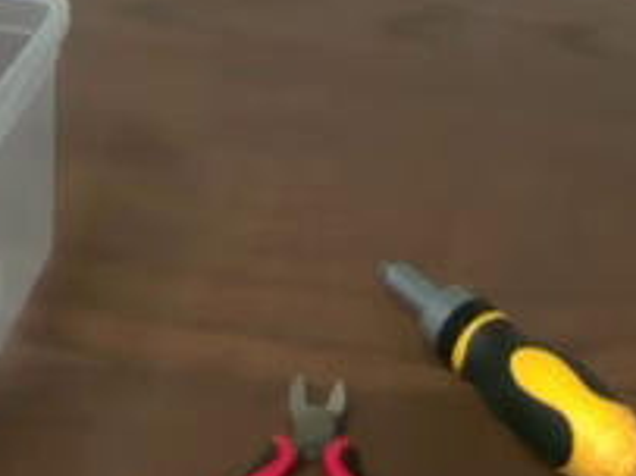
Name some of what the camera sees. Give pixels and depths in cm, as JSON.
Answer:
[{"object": "stubby yellow-and-black screwdriver", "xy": [531, 389], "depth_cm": 30.3}]

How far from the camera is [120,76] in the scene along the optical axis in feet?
1.566

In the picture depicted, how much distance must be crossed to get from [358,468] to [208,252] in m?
0.109

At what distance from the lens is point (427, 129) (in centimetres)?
45.9

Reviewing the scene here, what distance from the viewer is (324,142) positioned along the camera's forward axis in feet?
1.465

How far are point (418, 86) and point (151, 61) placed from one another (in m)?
0.129

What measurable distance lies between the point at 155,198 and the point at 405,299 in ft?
0.358

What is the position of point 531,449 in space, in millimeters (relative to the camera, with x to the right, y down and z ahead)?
(64, 62, 308)

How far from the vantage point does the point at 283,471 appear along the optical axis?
0.304m

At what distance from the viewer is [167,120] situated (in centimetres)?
45.1

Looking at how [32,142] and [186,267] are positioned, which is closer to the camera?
[32,142]

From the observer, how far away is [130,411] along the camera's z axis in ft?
1.060

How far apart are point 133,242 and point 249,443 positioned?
102mm

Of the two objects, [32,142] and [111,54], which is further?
[111,54]

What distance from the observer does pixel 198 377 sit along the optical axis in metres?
0.336

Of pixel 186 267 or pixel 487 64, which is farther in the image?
pixel 487 64

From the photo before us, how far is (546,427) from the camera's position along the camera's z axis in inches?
11.76

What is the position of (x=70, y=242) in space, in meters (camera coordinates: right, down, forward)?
(-0.090, 0.001, 0.383)
